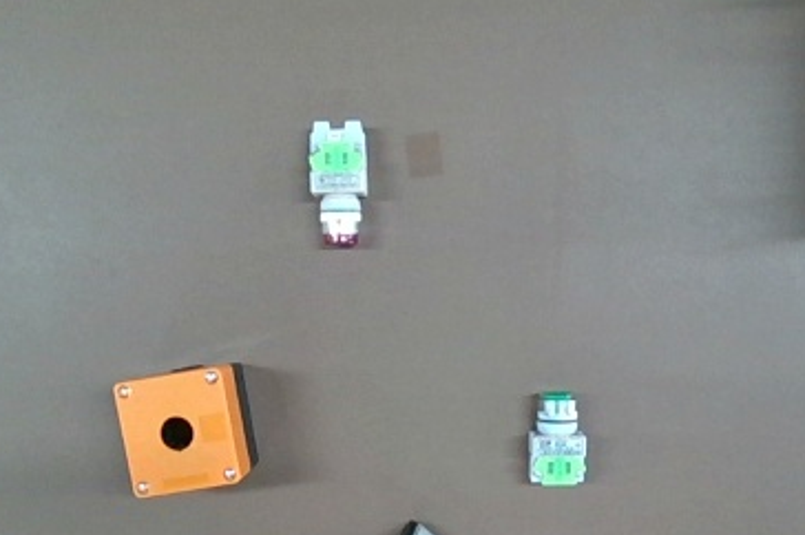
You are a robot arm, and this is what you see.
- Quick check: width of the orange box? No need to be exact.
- The width of the orange box is 8 cm.
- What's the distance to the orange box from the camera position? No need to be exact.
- From the viewpoint of this photo, the orange box is 56 cm away.
